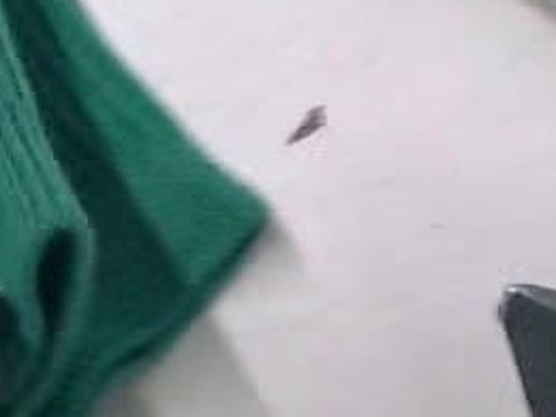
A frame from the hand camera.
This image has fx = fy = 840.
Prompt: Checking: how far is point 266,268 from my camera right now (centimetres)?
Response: 13.0 cm.

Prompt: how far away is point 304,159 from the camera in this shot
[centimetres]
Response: 13.7 cm.

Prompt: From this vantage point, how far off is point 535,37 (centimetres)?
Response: 14.3 cm.

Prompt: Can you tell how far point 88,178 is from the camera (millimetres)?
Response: 130 mm.

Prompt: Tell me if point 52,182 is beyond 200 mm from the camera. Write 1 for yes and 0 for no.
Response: 0

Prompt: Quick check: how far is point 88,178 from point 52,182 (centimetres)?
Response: 1.1 cm.

